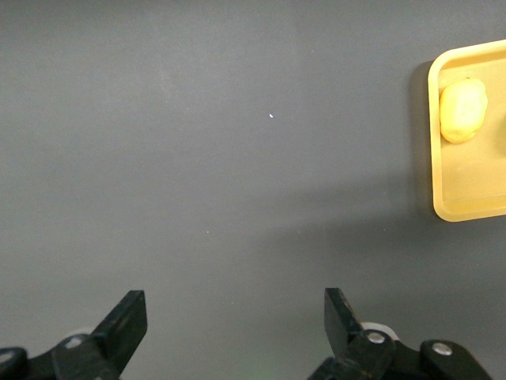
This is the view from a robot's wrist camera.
longest side of the potato: 0.091 meters
